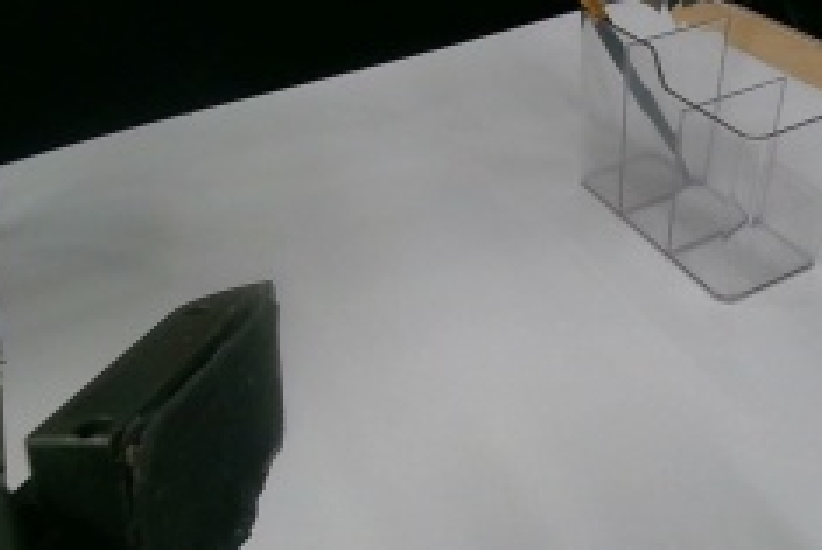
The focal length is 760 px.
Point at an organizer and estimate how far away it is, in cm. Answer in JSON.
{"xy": [725, 187], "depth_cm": 31.6}
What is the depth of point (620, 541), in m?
0.26
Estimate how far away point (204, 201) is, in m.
0.45
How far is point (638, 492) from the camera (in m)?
0.28
